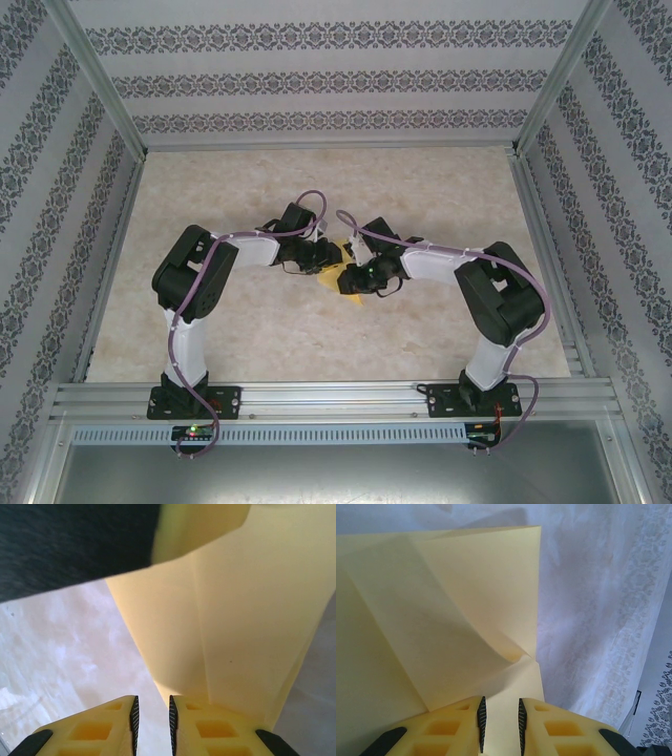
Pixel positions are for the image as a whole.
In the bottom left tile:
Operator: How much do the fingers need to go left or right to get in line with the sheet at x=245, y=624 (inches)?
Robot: 1.3 right
